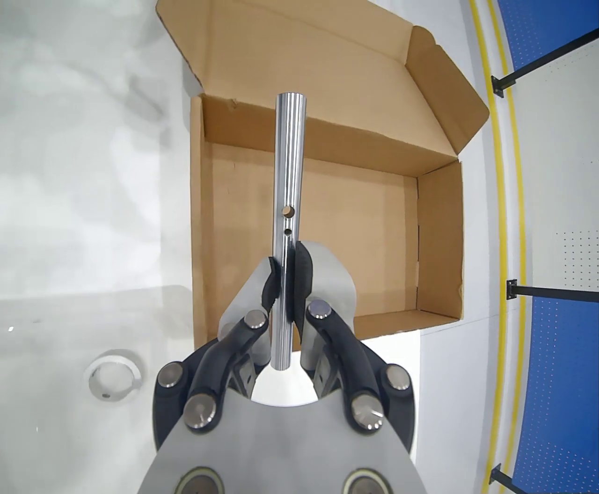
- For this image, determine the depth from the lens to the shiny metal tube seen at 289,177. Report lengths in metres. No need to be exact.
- ~0.10 m
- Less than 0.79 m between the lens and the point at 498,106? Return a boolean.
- false
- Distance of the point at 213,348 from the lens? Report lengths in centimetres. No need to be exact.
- ~8 cm
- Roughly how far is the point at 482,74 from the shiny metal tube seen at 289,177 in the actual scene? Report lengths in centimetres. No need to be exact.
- ~225 cm
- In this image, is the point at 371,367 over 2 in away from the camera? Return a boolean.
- true
